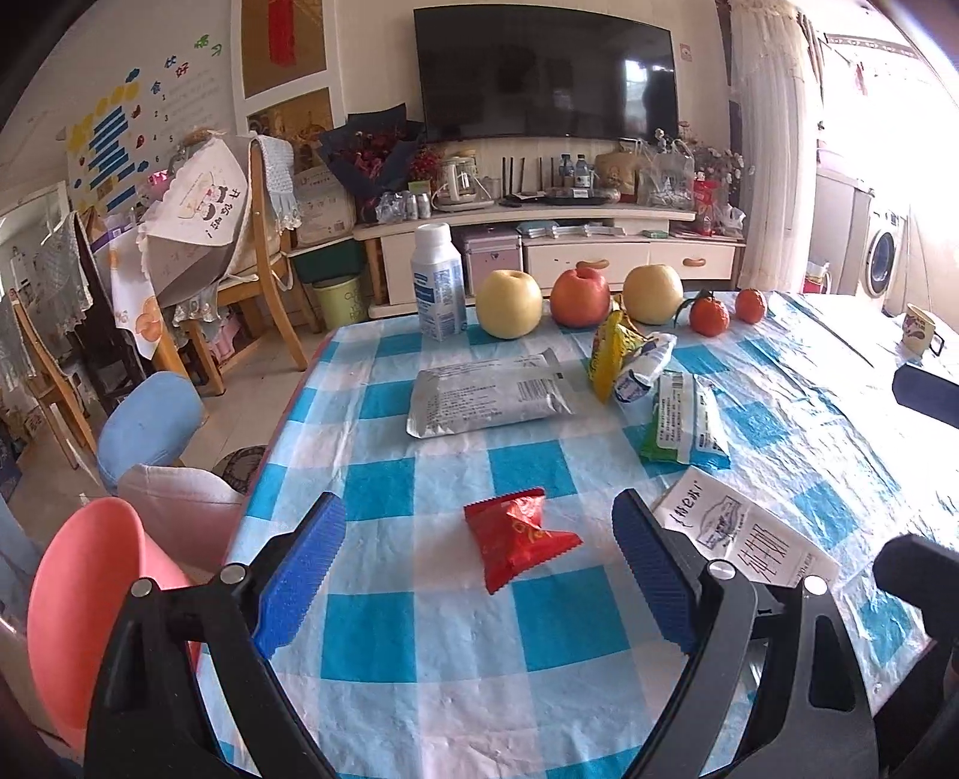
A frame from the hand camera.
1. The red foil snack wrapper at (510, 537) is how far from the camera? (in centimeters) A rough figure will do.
18 centimeters.
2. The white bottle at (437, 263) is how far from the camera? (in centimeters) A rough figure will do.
38 centimeters.
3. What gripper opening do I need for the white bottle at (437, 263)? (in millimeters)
About 57 millimeters.
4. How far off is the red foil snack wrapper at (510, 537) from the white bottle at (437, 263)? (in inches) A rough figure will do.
Around 12 inches.
